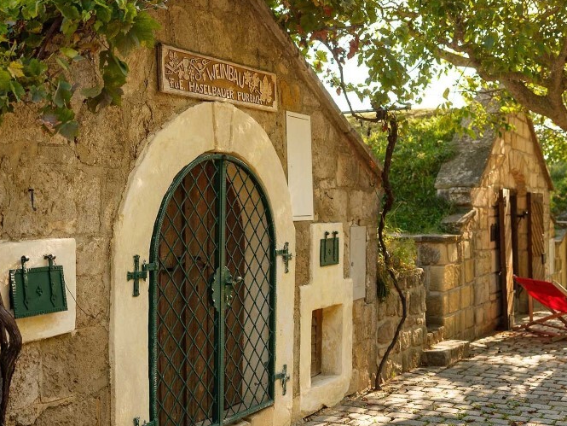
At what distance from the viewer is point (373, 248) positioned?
23.8ft

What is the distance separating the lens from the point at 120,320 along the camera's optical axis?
439 cm

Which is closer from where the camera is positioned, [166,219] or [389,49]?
[166,219]

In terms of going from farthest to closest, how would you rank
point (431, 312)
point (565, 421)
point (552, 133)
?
point (552, 133), point (431, 312), point (565, 421)

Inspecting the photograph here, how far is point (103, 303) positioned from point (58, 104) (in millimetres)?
1208

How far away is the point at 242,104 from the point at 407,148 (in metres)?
6.21

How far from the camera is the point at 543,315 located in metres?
12.8

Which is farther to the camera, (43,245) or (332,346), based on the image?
(332,346)

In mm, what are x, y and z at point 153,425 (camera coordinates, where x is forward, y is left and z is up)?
(4635, 755, -1241)

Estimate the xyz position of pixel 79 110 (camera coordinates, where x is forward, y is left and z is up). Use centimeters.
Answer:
(420, 107, 54)

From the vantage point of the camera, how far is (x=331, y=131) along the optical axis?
6.53 metres

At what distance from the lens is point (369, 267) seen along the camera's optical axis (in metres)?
7.18

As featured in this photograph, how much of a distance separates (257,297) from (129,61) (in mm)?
2038

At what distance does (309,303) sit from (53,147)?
107 inches

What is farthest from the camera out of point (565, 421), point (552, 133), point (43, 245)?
point (552, 133)

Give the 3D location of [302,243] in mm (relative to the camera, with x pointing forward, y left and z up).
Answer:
(6138, -148, -240)

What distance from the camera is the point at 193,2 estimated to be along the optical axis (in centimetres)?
499

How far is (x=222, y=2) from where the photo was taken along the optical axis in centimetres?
526

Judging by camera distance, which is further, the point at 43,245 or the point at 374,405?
the point at 374,405

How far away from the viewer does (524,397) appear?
702cm

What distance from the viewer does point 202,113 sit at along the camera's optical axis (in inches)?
197

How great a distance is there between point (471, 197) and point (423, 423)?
15.2 ft

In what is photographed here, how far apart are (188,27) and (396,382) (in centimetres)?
417
